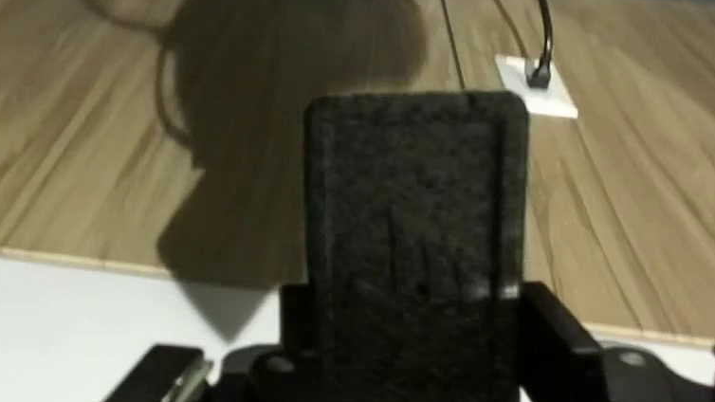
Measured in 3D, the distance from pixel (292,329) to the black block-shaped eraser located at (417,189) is 0.051 m.
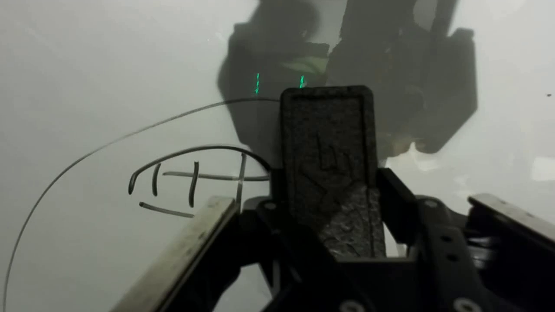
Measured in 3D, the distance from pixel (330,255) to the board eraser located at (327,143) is 0.075 m.
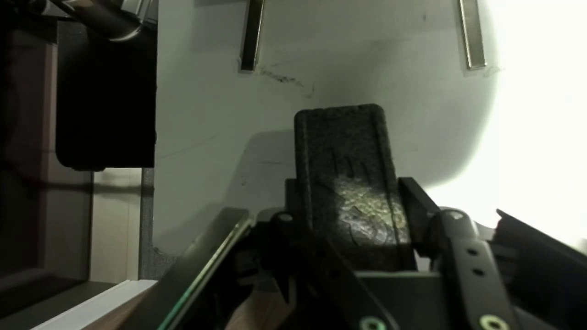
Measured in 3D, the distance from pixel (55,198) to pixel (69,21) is 1.297 m.
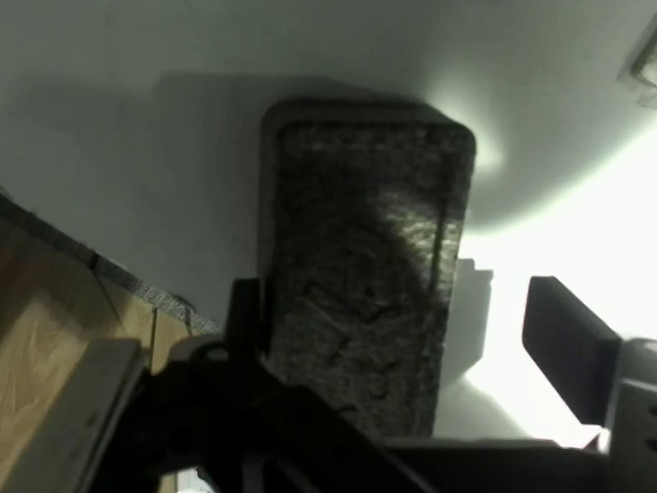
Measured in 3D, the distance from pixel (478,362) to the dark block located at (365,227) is 0.078 m.
